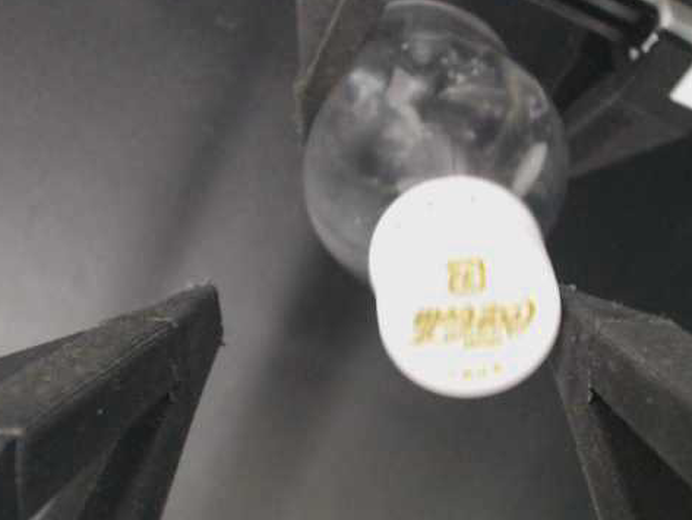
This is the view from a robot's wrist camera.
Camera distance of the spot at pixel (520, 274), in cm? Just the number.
15.7

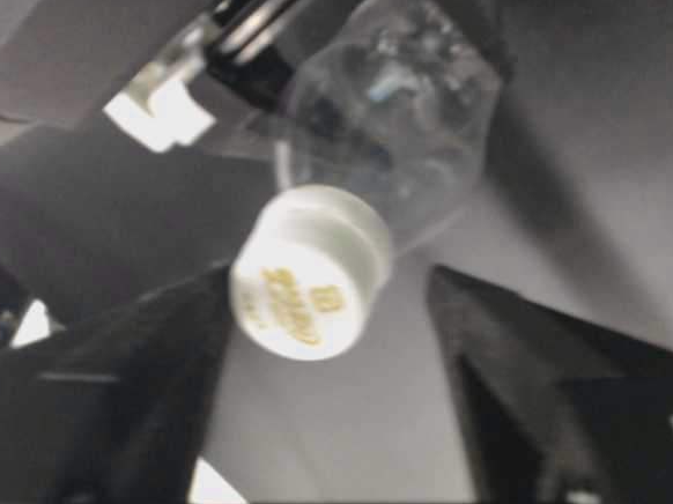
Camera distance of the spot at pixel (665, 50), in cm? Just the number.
29.3

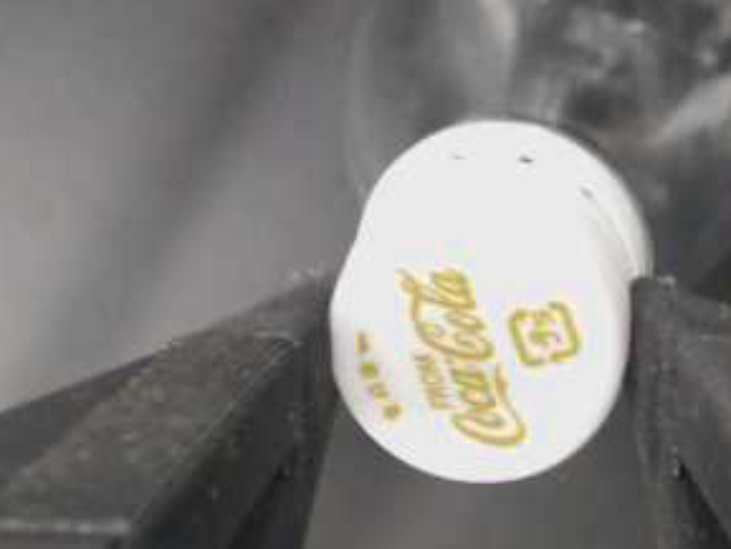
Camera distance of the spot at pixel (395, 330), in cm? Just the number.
17.2

